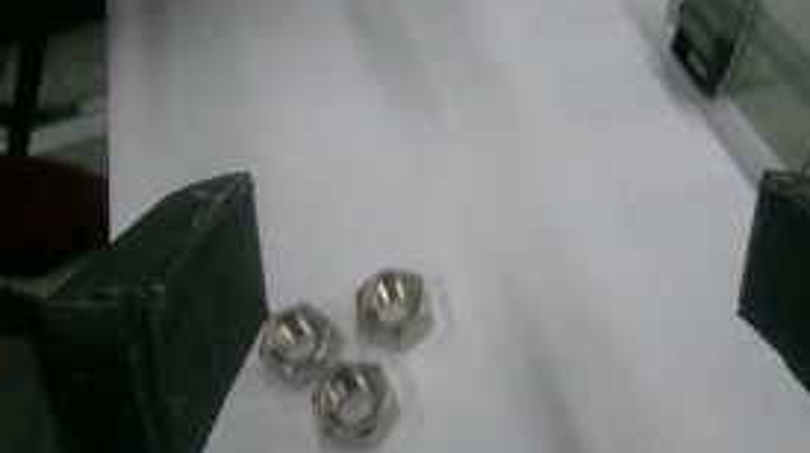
> Suppose the fingers open to 1 cm. Is the hex nut at 351,398 narrow enough to slip between them? Yes or no?
no
> What 3D move in camera directions (left/right, up/down, forward/back) takes the steel nut at 301,339 to the position of the hex nut at 351,398? Use cm. Use signs: + is right and down and forward.
1.7, 1.5, -1.1
